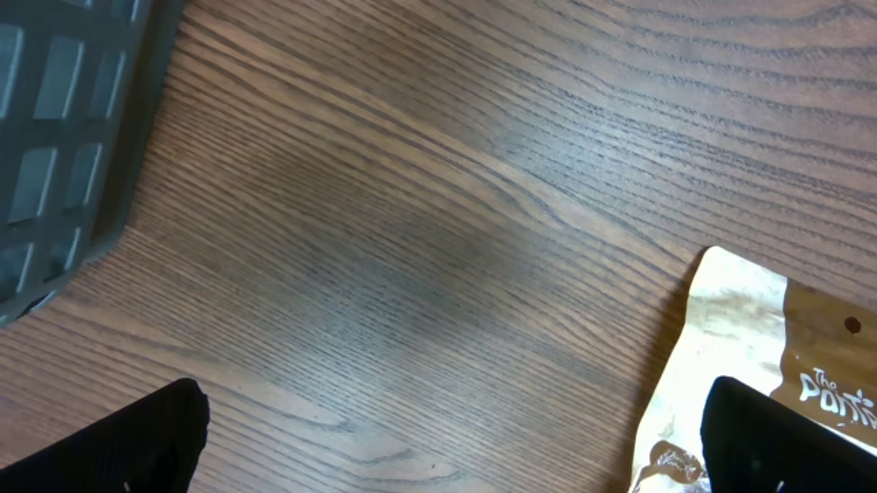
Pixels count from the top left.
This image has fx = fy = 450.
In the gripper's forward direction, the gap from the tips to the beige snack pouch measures 11 centimeters.
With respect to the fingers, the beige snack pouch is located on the right.
